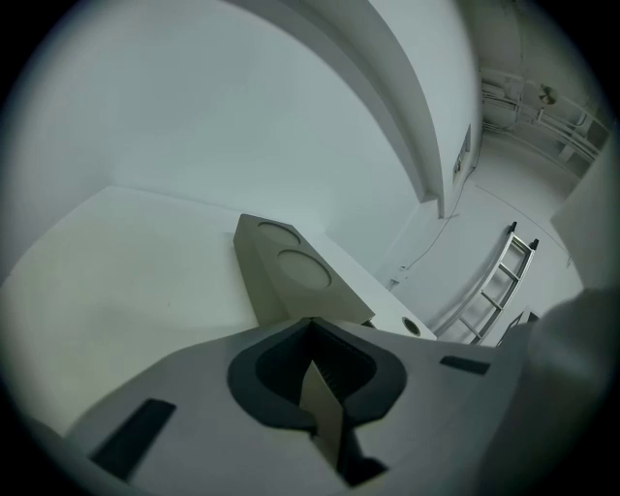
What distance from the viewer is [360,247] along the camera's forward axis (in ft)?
3.298

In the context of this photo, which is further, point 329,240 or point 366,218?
point 366,218

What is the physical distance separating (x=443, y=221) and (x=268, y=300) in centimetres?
223.2

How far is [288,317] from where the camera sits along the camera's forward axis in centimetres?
13.1

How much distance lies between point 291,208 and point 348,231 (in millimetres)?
401

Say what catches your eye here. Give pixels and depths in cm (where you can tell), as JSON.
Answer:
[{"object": "box", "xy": [291, 271], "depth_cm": 17.7}, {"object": "ladder", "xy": [500, 281]}, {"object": "thin olive panel", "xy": [324, 416]}]

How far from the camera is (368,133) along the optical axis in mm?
505

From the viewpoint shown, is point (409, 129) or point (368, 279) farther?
point (409, 129)

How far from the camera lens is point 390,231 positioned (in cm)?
113.8

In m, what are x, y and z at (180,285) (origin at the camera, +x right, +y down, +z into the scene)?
(-0.162, 0.047, 0.145)

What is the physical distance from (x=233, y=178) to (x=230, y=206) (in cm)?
8.8

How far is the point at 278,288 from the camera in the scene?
14.1 cm

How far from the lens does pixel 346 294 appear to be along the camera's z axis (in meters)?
0.189

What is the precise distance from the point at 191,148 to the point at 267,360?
472 millimetres

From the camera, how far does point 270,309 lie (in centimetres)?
14.5

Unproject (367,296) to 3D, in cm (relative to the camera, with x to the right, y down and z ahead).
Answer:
(15.0, 12.8, 35.6)

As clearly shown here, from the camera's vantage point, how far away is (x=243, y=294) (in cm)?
19.0

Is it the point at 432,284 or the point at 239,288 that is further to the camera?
the point at 432,284
